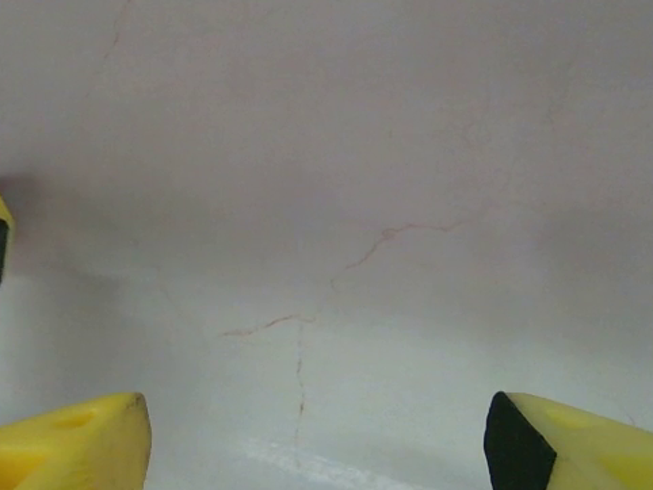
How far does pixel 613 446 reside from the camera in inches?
2.89

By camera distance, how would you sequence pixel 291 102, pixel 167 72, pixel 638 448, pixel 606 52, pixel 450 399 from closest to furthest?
1. pixel 638 448
2. pixel 606 52
3. pixel 450 399
4. pixel 291 102
5. pixel 167 72

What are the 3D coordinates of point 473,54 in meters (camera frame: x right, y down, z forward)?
(0.050, -0.065, 0.180)

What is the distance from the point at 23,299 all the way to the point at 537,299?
0.249 meters

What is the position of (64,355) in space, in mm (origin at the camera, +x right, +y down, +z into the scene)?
(-131, 55, 263)

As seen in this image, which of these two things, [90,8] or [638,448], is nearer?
[638,448]

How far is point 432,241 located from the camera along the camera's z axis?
18.7cm

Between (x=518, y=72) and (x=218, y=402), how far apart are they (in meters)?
0.172

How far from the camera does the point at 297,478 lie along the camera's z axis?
209 millimetres

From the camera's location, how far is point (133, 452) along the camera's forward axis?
0.088m

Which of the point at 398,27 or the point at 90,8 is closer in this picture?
the point at 398,27

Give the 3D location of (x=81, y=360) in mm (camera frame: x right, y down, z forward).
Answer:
(-119, 57, 258)

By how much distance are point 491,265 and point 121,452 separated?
0.433ft

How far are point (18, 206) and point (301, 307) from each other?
17.4 cm

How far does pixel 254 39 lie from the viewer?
8.49 inches

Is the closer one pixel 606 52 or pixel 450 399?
pixel 606 52

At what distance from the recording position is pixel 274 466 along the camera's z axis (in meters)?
0.214

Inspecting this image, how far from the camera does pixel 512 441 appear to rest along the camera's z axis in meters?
0.085

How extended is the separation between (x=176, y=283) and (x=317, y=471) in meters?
0.098

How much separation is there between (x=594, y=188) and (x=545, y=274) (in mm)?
30

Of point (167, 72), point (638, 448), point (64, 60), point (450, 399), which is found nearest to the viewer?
point (638, 448)

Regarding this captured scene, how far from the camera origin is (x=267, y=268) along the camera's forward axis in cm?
21.4

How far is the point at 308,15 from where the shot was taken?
206 mm
